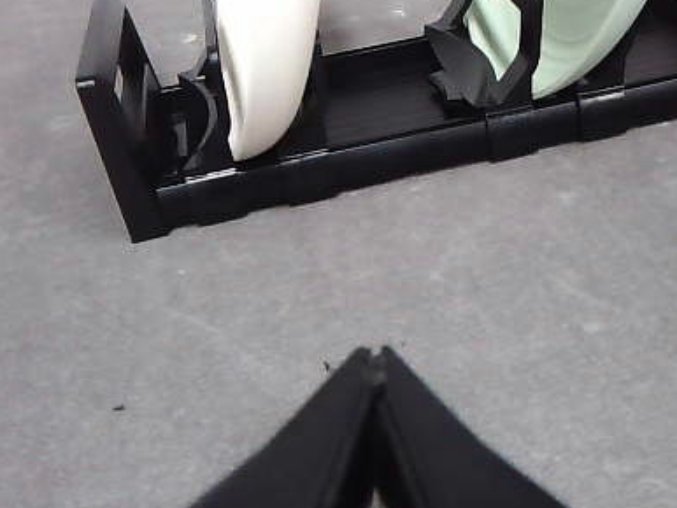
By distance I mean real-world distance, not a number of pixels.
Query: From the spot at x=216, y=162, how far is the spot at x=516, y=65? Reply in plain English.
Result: As the crow flies, the spot at x=216, y=162 to the spot at x=516, y=65 is 14.4 cm.
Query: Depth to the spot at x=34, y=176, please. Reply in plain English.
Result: The distance between the lens and the spot at x=34, y=176 is 41.8 cm.
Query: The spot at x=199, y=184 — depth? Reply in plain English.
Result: The range from the camera to the spot at x=199, y=184 is 35.0 cm.
